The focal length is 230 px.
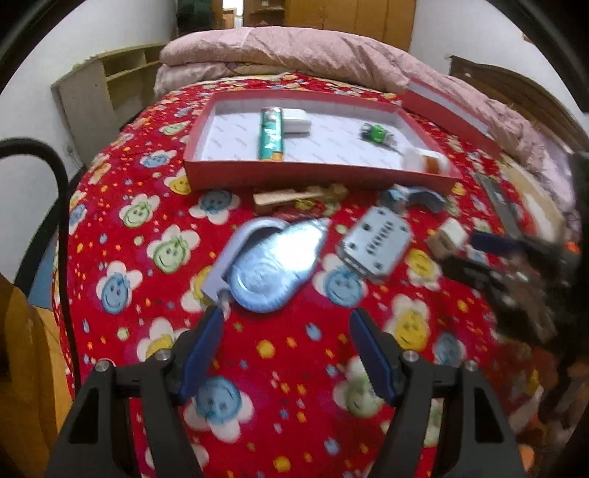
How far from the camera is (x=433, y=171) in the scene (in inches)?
7.01

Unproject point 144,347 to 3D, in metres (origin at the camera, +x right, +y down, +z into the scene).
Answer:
(-0.089, 0.061, 0.113)

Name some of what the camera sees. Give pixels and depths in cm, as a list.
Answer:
- blue tape dispenser [272, 265]: 14.0 cm
- white plug [447, 237]: 14.8 cm
- red box tray [317, 177]: 17.3 cm

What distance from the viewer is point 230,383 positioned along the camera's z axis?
0.110m

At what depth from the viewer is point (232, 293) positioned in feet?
0.423

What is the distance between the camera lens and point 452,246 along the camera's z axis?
0.479 feet

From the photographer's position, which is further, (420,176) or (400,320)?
(420,176)

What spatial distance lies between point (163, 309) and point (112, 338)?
46 mm

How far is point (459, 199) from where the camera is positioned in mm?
210

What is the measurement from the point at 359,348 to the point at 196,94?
1.749 feet

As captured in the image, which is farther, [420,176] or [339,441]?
[420,176]

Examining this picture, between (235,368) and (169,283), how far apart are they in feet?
0.232

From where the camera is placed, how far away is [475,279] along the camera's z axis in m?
0.105

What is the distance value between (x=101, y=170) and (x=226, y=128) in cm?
16.8

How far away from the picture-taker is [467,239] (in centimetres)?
18.0

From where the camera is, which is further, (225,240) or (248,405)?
(225,240)

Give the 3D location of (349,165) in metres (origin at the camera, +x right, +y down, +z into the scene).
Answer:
(0.051, -0.067, 0.163)

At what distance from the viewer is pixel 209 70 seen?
0.539 metres
